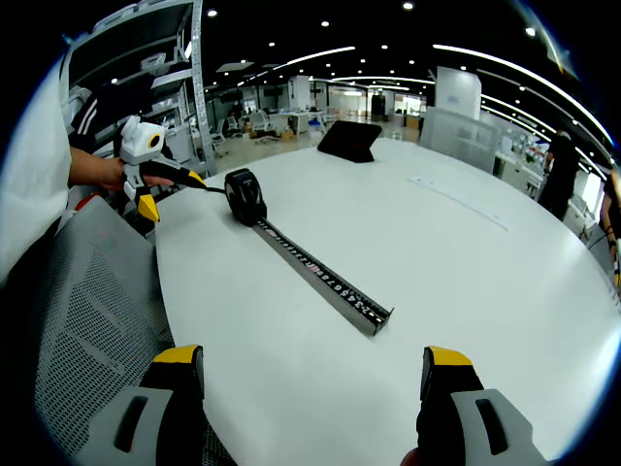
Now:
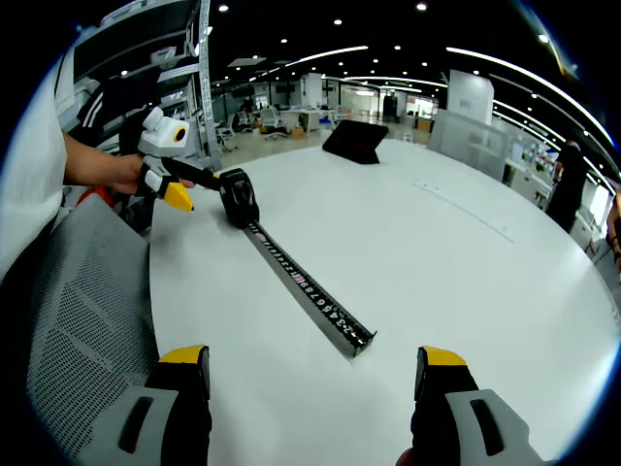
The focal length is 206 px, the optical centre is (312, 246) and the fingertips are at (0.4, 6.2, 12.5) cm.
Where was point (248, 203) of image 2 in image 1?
[256, 201]
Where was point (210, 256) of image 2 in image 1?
[221, 253]
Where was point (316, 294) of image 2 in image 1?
[333, 281]
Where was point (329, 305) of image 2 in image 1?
[346, 289]
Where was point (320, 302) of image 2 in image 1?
[337, 287]
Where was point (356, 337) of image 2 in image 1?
[374, 316]
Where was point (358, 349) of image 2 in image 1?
[378, 326]
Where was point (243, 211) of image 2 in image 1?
[250, 209]
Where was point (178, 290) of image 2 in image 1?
[191, 287]
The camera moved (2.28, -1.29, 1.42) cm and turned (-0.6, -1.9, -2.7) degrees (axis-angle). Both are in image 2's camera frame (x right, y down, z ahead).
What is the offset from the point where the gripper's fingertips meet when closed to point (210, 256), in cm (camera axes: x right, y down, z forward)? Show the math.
In image 1: (221, 253)
Lens distortion: too large to triangulate
Depth ≈ 26.7 cm
Right of the camera ≈ -14.6 cm
Down from the camera ≈ 1.4 cm
From the fingertips = (right, down, depth) − fingertips = (-14.6, 1.4, 26.7) − (0.4, 6.2, 12.5) = (-15.0, -4.8, 14.2) cm
Between the fingers? no
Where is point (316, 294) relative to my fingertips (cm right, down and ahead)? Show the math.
In image 1: (333, 281)
Lens distortion: small
With the camera's turn undone = (333, 281) rotated by (0.6, 1.9, 2.7) degrees = (338, 280)
Shift in x = 338 − 316 = 22 px
Pixels from centre = 338 − 312 = 26 px
Depth = (focal length × move right − pixels from centre × move ahead) / shift = (206 × 2.28 − 26 × 1.42) / 22 = (469.68 − 36.92) / 22 = 432.76 / 22 = 19.7 cm
Right of the camera = (x − centre x) × depth / focal length = (316 − 312) × 19.7 / 206 = 0.4 cm
Down from the camera = (y − centre y) × depth / focal length = (294 − 246) × 19.7 / 206 = 4.6 cm
From the fingertips = (right, down, depth) − fingertips = (0.4, 4.6, 19.7) − (0.4, 6.2, 12.5) = (0.0, -1.6, 7.2) cm
Between the fingers? no
